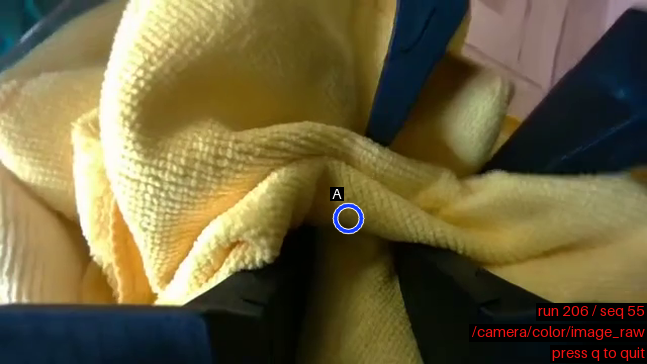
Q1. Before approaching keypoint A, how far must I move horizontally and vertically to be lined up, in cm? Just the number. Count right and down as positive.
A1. -0.4, -1.7

